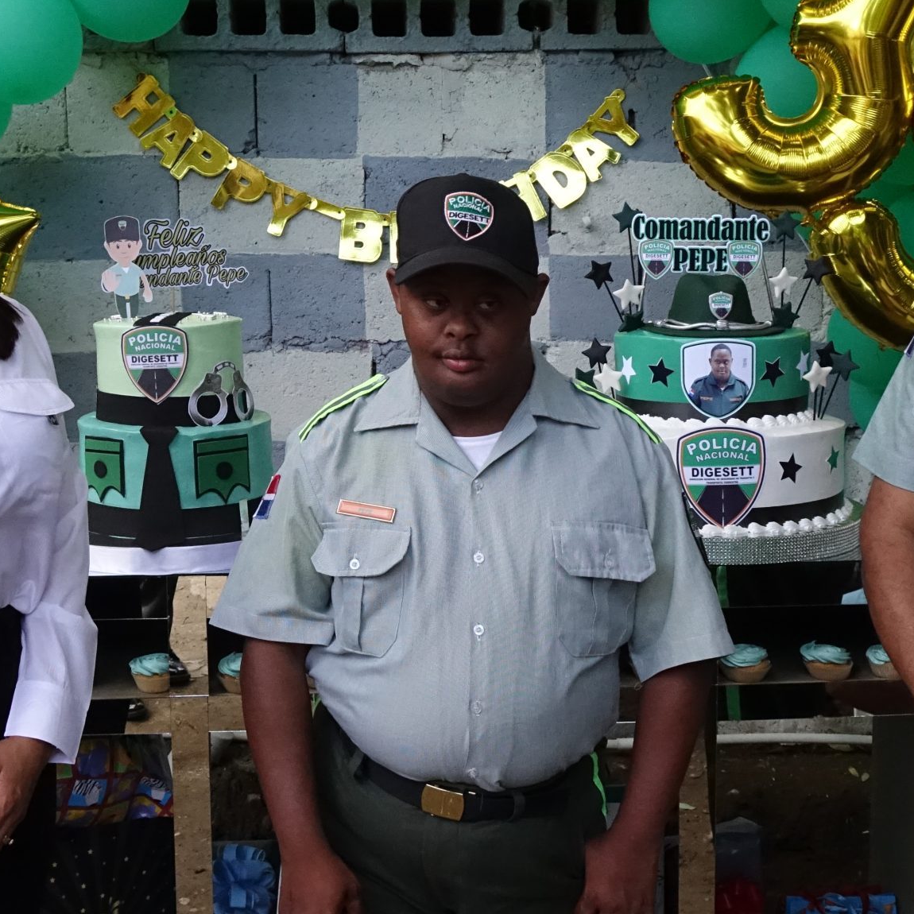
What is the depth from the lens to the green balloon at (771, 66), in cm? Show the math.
Edge pixels: (753, 43), (812, 105)
Actual span across the view ≈ 19.5 cm
Span in the image = √((812 − 753)² + (105 − 43)²) = 86 px
Focal length ≈ 1410 px
Depth = focal length × actual span ÷ span in the image = 1410 × 19.5 ÷ 86 = 319.7 cm
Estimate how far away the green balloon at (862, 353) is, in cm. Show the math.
Edge pixels: (827, 328), (894, 371)
Actual span across the view ≈ 19.5 cm
Span in the image = √((894 − 827)² + (371 − 328)²) = 80 px
Depth = focal length × actual span ÷ span in the image = 1410 × 19.5 ÷ 80 = 343.7 cm
